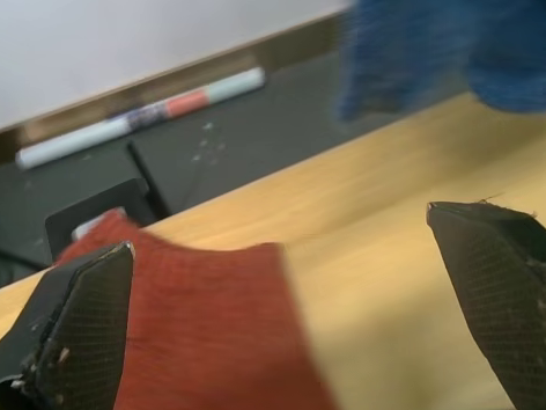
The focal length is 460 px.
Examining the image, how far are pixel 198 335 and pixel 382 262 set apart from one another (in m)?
0.075

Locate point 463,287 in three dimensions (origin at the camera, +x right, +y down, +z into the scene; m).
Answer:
(0.040, 0.018, 0.099)

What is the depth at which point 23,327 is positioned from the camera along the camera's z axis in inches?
2.64

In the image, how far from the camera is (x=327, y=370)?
0.506ft

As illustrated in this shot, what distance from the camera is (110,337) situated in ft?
0.280

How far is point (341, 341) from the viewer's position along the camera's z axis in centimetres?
16.0

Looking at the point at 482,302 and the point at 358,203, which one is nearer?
the point at 482,302

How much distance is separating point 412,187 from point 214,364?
4.19 inches

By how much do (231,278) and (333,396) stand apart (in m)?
0.055

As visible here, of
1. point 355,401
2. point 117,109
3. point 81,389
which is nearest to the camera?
point 81,389

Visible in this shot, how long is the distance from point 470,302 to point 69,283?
0.078 metres

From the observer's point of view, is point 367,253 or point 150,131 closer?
point 367,253

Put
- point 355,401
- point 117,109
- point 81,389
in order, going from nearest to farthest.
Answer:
1. point 81,389
2. point 355,401
3. point 117,109

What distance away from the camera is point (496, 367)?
8.6cm

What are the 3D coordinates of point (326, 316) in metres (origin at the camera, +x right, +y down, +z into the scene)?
(0.019, 0.040, 0.165)

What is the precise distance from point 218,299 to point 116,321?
8.0 centimetres

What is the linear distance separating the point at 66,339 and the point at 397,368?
119 millimetres

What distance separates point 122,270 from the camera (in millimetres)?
98

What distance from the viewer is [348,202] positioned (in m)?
0.190

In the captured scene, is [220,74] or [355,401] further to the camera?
[220,74]

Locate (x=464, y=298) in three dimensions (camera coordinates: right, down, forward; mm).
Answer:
(41, 20, 99)

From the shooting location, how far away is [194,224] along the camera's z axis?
187 mm

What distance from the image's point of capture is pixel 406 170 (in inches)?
7.76
